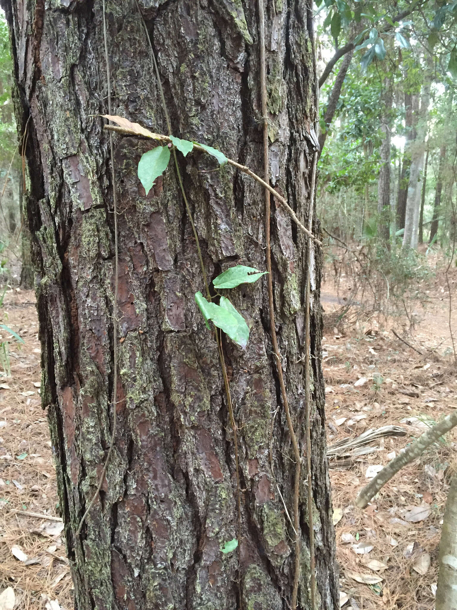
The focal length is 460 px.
* **bigger of the brown dried leaf @ (x=131, y=126) and the thin dry stick @ (x=230, y=163):** The thin dry stick
* **the brown dried leaf @ (x=131, y=126) distance from lens:** 593 mm
